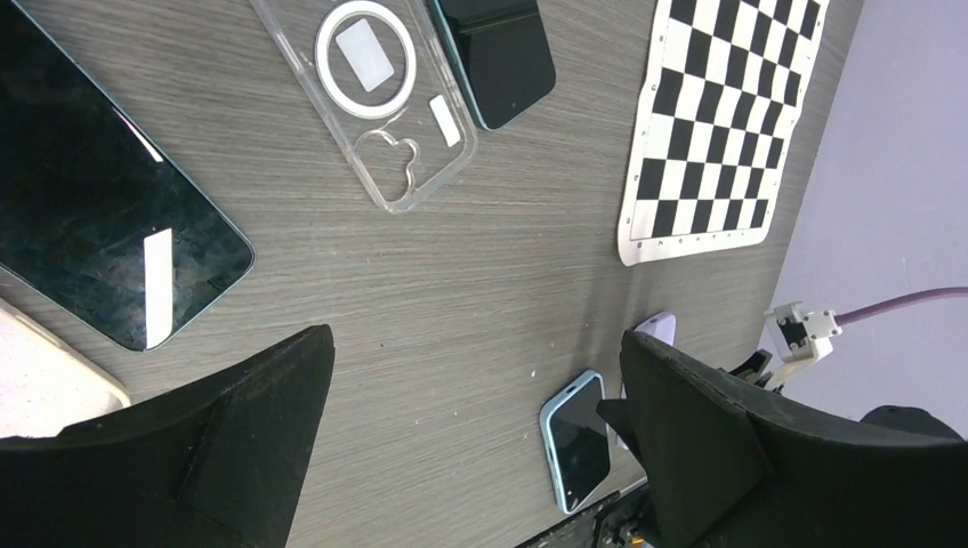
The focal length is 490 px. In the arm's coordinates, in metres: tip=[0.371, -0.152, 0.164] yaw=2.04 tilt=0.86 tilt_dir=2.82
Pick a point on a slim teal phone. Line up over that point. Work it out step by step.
Slim teal phone: pixel (573, 425)
Going straight down, the gripper lands at: (296, 244)
Error right in the picture ~ 0.234 m
Error up in the picture ~ -0.209 m
Picture right, in the arm's axes = (cos(yaw), sin(yaw)) = (cos(2.04), sin(2.04)) = (-0.452, 0.892)
Picture up, in the arm's axes = (-sin(yaw), cos(yaw)) = (-0.892, -0.452)
Move = error right * picture right + error up * picture up = 0.234 * (-0.452, 0.892) + (-0.209) * (-0.892, -0.452) = (0.081, 0.303) m
New position = tip + move = (0.371, -0.152) + (0.081, 0.303) = (0.452, 0.151) m
Distance to move = sqrt(0.081**2 + 0.303**2) = 0.314 m
Lined up to begin with (within 0.02 m)? 0.314 >= 0.02, so no
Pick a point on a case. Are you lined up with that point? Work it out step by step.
Case: pixel (385, 96)
Going straight down, the gripper lands at: (296, 244)
Error right in the picture ~ 0.055 m
Error up in the picture ~ 0.074 m
Picture right, in the arm's axes = (cos(yaw), sin(yaw)) = (cos(2.04), sin(2.04)) = (-0.452, 0.892)
Picture up, in the arm's axes = (-sin(yaw), cos(yaw)) = (-0.892, -0.452)
Move = error right * picture right + error up * picture up = 0.055 * (-0.452, 0.892) + 0.074 * (-0.892, -0.452) = (-0.091, 0.016) m
New position = tip + move = (0.371, -0.152) + (-0.091, 0.016) = (0.280, -0.136) m
Distance to move = sqrt((-0.091)**2 + 0.016**2) = 0.092 m
Lined up (within 0.02 m)? 0.092 >= 0.02, so no
